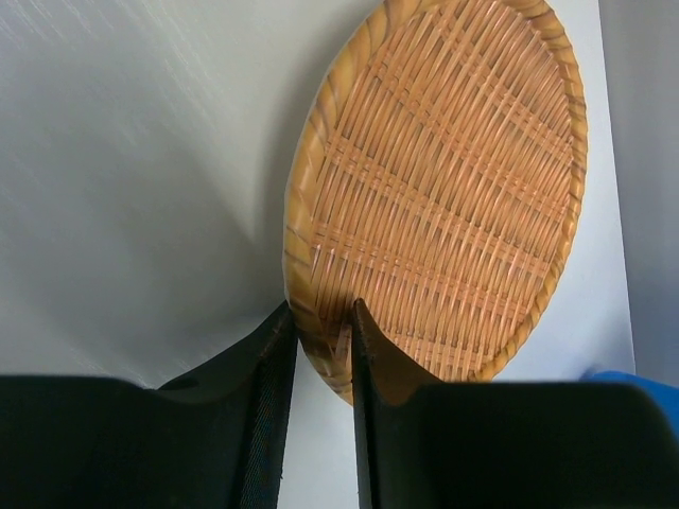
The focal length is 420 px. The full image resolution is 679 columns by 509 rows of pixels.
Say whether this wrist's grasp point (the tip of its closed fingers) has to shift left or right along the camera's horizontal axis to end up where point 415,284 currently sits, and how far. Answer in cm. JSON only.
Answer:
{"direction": "right", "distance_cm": 3.7}

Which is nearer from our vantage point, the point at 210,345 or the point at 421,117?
the point at 210,345

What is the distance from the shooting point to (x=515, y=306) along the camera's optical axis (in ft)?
0.70

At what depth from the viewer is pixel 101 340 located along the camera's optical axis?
0.369 feet

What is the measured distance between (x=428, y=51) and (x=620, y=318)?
321mm

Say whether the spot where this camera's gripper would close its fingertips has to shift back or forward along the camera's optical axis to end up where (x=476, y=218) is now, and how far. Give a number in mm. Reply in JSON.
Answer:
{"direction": "forward", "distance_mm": 34}

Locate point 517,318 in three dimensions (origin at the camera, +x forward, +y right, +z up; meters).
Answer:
(0.216, 0.092, -0.031)

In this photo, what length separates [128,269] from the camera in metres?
0.11

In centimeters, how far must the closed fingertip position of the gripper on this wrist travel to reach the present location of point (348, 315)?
1.0

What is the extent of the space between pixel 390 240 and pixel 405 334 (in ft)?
0.14

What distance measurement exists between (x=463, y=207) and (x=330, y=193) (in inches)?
2.66

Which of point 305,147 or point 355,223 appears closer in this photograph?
point 305,147

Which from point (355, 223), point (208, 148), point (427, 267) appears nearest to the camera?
point (208, 148)

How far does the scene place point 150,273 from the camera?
0.12 metres

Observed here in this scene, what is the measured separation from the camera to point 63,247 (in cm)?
10.2

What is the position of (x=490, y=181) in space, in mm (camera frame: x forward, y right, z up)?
(184, 67, 34)

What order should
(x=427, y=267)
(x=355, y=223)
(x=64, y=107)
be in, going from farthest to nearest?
(x=427, y=267), (x=355, y=223), (x=64, y=107)

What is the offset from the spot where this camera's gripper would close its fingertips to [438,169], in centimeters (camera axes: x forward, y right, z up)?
(1.6, 4.6, 5.2)

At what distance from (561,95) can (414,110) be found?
9.5 centimetres

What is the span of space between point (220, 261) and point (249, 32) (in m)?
0.07

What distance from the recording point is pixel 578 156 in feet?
0.71

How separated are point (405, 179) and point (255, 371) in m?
0.10

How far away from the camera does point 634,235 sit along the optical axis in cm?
36.2

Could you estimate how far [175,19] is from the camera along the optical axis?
0.10 meters

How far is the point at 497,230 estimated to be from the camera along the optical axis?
0.632 feet

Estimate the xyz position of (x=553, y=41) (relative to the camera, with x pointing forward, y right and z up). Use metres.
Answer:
(0.185, 0.096, 0.097)

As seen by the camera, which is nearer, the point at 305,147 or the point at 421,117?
the point at 305,147
